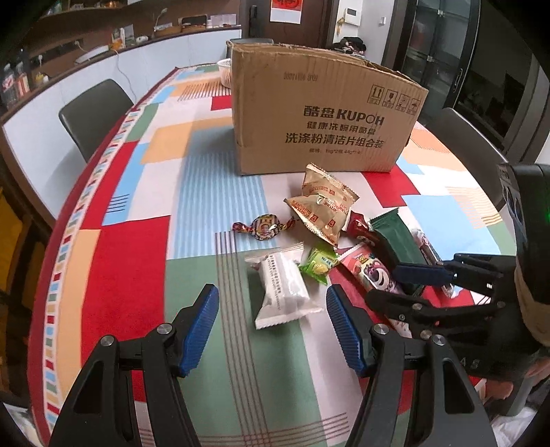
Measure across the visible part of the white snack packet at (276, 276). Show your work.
Real size ≈ 5.5 cm
Opposite edges: (269, 251), (290, 321)
Size in the image = √((290 − 269)² + (321 − 251)²) = 73 px
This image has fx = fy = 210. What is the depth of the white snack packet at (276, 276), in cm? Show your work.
Distance = focal length × real size / size in the image = 210 × 5.5 / 73 = 15.8 cm
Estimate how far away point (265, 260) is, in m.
0.162
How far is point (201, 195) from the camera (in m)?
0.232
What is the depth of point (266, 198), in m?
0.235
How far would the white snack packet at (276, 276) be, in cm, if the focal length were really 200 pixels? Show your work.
Distance = focal length × real size / size in the image = 200 × 5.5 / 73 = 15.1 cm
